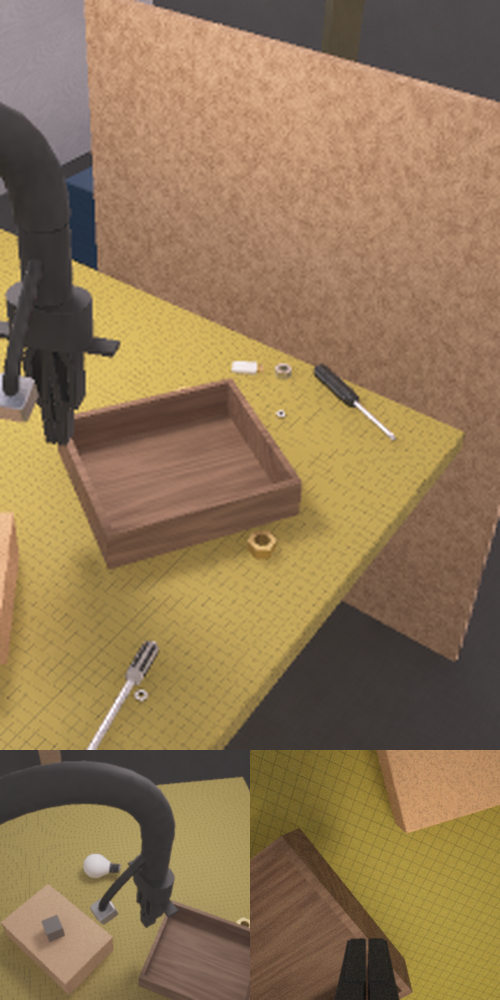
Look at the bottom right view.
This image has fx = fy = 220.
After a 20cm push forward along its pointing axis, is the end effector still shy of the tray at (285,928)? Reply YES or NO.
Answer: NO
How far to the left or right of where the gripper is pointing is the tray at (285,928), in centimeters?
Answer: 9.0cm to the left
